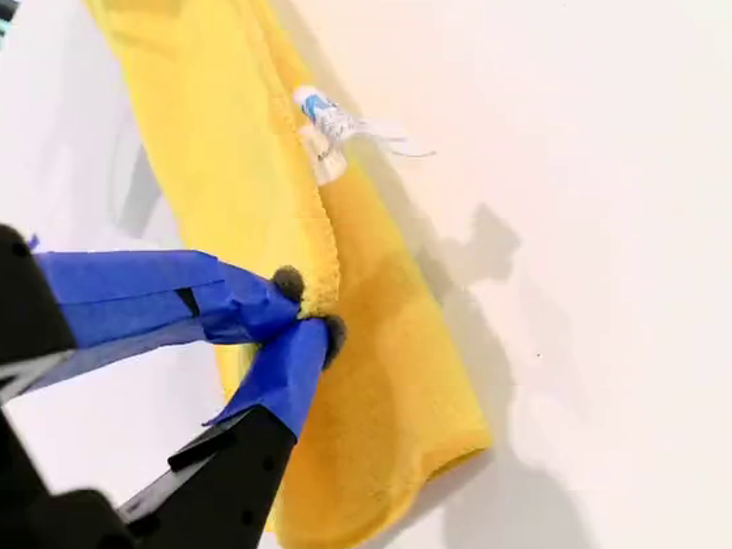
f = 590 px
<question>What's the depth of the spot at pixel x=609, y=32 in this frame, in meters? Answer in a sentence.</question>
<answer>The spot at pixel x=609, y=32 lies at roughly 0.193 meters from the camera.</answer>
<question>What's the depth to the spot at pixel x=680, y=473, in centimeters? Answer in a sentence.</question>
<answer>The spot at pixel x=680, y=473 sits 16.9 centimeters from the camera.</answer>
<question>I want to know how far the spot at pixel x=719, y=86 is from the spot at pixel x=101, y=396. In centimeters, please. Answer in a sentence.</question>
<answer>The Euclidean distance from the spot at pixel x=719, y=86 to the spot at pixel x=101, y=396 measures 34.9 centimeters.</answer>
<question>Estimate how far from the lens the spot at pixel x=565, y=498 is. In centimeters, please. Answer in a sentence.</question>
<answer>The distance between the lens and the spot at pixel x=565, y=498 is 18.7 centimeters.</answer>
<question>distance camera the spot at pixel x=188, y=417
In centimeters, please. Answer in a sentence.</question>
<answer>The distance between the lens and the spot at pixel x=188, y=417 is 30.6 centimeters.</answer>
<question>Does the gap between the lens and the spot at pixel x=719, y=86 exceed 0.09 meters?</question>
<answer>yes</answer>
